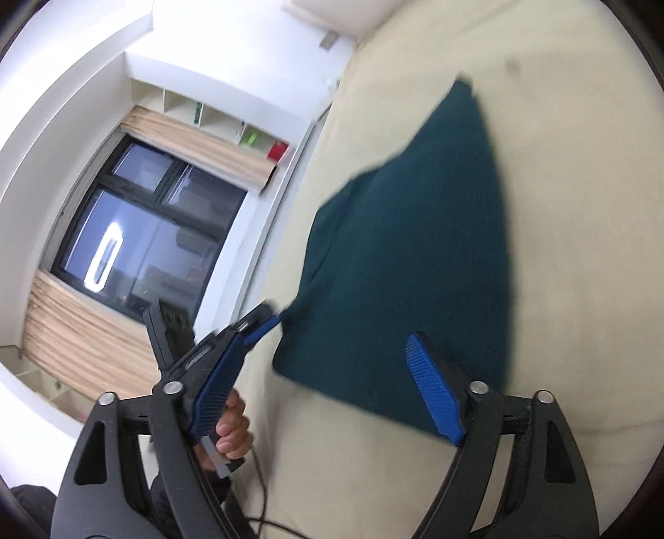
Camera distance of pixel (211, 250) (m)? 2.101
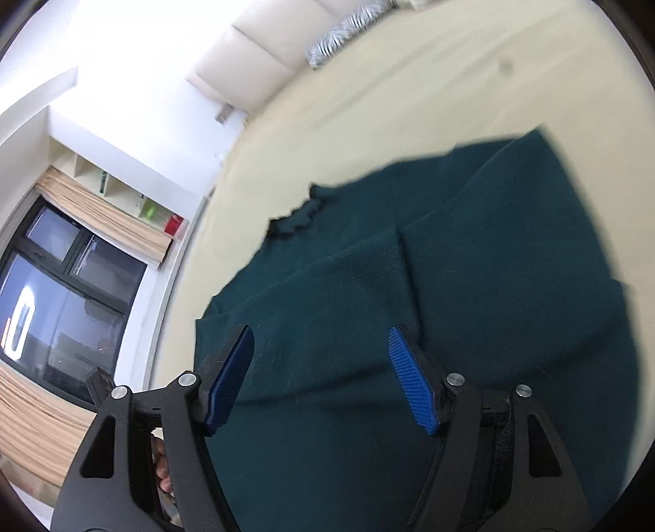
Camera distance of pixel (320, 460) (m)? 0.129
